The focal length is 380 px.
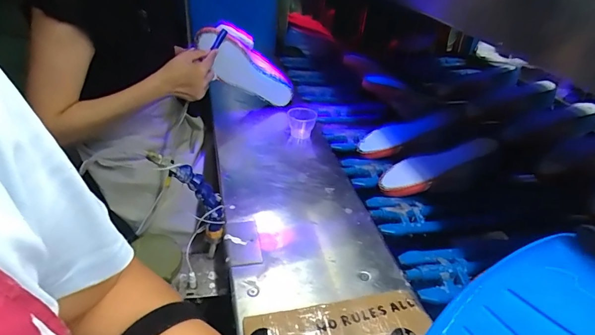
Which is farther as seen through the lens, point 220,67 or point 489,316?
point 220,67

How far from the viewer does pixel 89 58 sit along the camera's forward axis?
0.65 m

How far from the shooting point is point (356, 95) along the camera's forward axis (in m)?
1.15

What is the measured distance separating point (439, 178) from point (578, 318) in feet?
1.70

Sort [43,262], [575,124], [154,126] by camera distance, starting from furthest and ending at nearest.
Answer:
[575,124]
[154,126]
[43,262]

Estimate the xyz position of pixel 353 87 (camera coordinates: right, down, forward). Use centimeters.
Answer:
(17.3, -24.6, 116.5)

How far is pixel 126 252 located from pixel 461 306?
24.4cm

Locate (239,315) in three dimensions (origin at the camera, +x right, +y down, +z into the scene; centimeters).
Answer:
(-7.1, 18.0, 45.8)

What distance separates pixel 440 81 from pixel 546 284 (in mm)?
1182

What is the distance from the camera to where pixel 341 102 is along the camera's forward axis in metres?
1.12

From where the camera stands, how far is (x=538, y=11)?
42.2cm

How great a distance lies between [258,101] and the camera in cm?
94.1

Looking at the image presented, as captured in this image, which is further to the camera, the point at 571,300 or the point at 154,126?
the point at 154,126

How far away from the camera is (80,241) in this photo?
25.3 centimetres

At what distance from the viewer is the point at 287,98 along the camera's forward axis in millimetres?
895

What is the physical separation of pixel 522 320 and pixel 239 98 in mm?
819

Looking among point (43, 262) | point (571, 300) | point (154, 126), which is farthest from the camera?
point (154, 126)

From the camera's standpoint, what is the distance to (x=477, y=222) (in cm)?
70.1

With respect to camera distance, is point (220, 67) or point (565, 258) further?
point (220, 67)

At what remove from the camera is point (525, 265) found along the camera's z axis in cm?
26.0

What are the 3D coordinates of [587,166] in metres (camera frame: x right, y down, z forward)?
(0.619, -0.002, 0.807)

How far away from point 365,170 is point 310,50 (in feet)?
2.45

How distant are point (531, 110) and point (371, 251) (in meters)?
0.80
